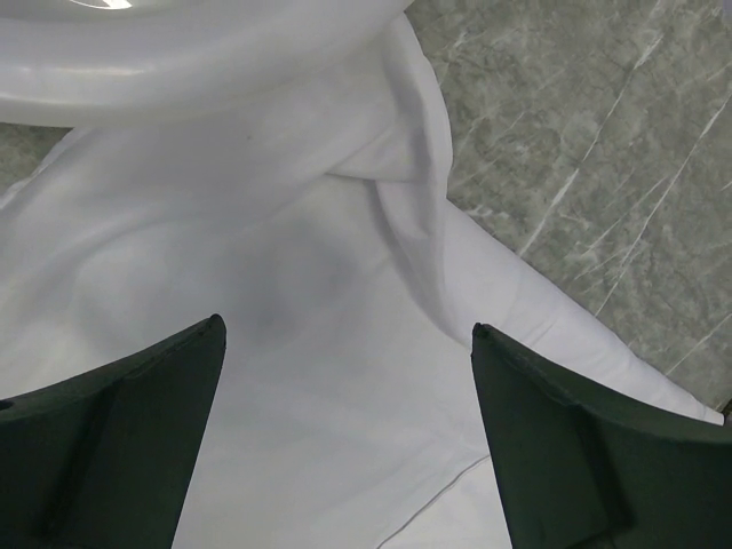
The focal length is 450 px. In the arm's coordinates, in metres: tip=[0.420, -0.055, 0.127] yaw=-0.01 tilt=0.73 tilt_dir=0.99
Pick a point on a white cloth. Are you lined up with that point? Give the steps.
White cloth: pixel (291, 214)
Going straight down, the gripper lands at: (266, 256)
Gap right in the image ~ 0.015 m
Gap up in the image ~ 0.023 m
Image right, in the arm's axes = (cos(yaw), sin(yaw)) = (cos(-0.01), sin(-0.01)) = (1.000, -0.010)
Image up, in the arm's axes = (-sin(yaw), cos(yaw)) = (0.010, 1.000)
Move = gap right * image right + gap up * image up = 0.015 * (1.000, -0.010) + 0.023 * (0.010, 1.000) = (0.015, 0.023) m
Goal = tip + move = (0.420, -0.055) + (0.015, 0.023) = (0.435, -0.032) m
Length of the move = sqrt(0.015**2 + 0.023**2) = 0.027 m
Lined up (within 0.02 m)? 0.027 >= 0.02, so no
